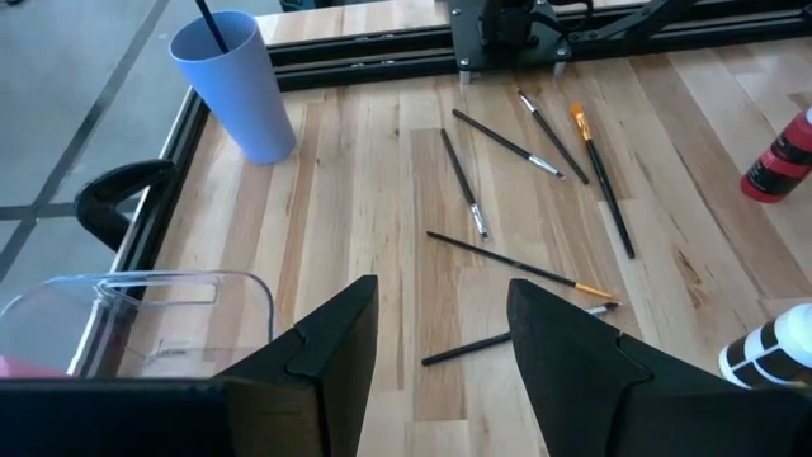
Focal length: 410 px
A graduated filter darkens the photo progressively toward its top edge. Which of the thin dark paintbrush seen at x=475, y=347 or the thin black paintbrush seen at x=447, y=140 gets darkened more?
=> the thin black paintbrush
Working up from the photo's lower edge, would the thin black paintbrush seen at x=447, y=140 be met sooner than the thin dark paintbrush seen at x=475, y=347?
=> no
